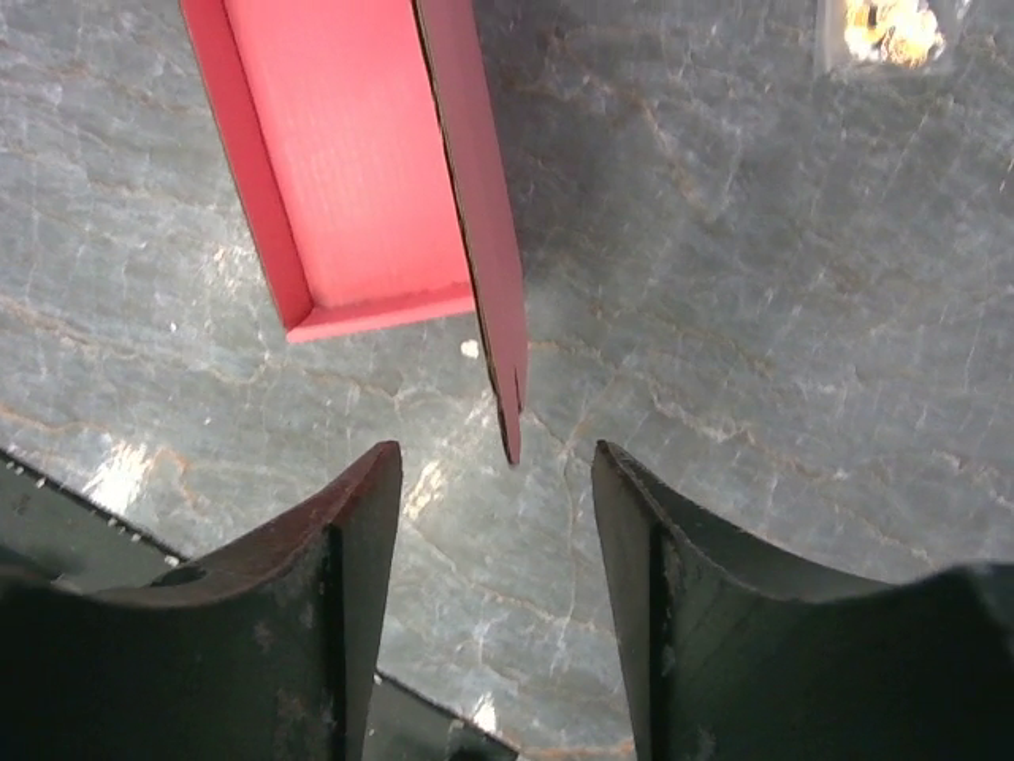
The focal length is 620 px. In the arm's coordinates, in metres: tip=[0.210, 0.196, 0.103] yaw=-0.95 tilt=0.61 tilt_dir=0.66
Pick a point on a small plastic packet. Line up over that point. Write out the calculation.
Small plastic packet: at (864, 35)
Going straight down, the gripper lands at: (503, 364)
Error right in the image: about 0.117 m
Error up in the image: about 0.110 m
Image right, in the arm's axes = (cos(yaw), sin(yaw)) = (cos(-0.95), sin(-0.95)) = (0.582, -0.813)
Image up, in the arm's axes = (-sin(yaw), cos(yaw)) = (0.813, 0.582)
Move = error right * image right + error up * image up = 0.117 * (0.582, -0.813) + 0.110 * (0.813, 0.582) = (0.158, -0.031) m
Target = tip + move = (0.210, 0.196) + (0.158, -0.031) = (0.368, 0.165) m
Distance to move = sqrt(0.158^2 + (-0.031)^2) = 0.161 m
Lined up to begin with (within 0.02 m)? 0.161 >= 0.02, so no
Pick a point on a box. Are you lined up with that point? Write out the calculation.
Box: at (350, 103)
Going straight down, the gripper lands at: (503, 364)
Error right in the image: about -0.051 m
Error up in the image: about 0.092 m
Image right, in the arm's axes = (cos(yaw), sin(yaw)) = (cos(-0.95), sin(-0.95)) = (0.582, -0.813)
Image up, in the arm's axes = (-sin(yaw), cos(yaw)) = (0.813, 0.582)
Move = error right * image right + error up * image up = -0.051 * (0.582, -0.813) + 0.092 * (0.813, 0.582) = (0.045, 0.095) m
Target = tip + move = (0.210, 0.196) + (0.045, 0.095) = (0.255, 0.291) m
Distance to move = sqrt(0.045^2 + 0.095^2) = 0.105 m
Lined up (within 0.02 m)? 0.105 >= 0.02, so no
